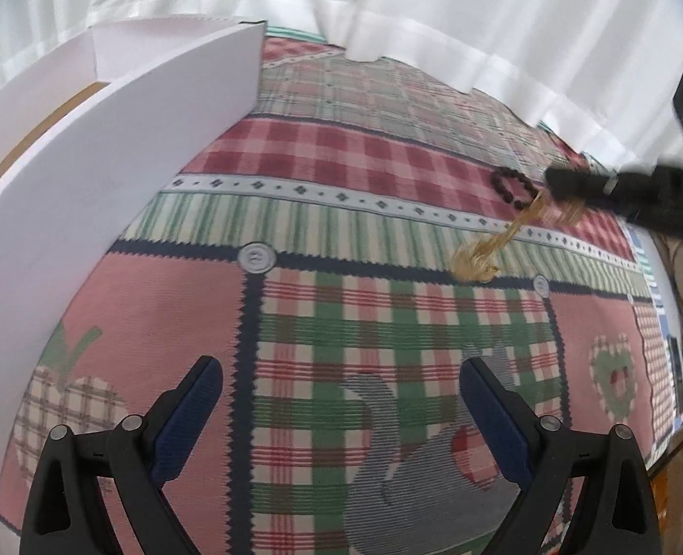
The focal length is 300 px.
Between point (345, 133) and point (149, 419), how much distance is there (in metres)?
0.279

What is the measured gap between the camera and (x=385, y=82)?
35.5cm

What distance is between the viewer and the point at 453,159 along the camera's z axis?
0.294 m

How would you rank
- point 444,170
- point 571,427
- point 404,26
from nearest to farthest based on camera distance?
point 571,427, point 444,170, point 404,26

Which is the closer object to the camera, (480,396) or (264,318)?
(480,396)

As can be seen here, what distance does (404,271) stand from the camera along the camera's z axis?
0.207 meters

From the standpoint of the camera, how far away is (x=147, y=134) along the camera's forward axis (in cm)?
14.9

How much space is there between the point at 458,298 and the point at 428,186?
11.3cm

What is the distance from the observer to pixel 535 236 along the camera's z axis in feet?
0.871

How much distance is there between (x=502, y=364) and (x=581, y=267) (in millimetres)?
197

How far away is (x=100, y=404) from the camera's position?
0.117 m

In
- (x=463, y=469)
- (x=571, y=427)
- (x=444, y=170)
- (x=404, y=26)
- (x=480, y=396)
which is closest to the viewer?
(x=480, y=396)

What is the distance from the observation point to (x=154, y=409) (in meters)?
0.070

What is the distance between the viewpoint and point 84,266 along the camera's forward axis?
14.2 cm

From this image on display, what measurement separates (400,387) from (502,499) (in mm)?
116

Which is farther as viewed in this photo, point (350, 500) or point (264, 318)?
point (264, 318)

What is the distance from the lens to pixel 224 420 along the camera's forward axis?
136mm

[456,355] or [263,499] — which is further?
[456,355]

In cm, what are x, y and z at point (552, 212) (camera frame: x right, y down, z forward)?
(26.4, -8.1, 30.0)

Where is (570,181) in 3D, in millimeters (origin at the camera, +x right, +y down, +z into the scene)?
(115, -48, 112)

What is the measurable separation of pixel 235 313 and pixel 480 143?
35.5cm

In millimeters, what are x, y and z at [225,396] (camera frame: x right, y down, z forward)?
(-62, 64, 142)

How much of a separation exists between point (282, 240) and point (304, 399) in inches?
4.05
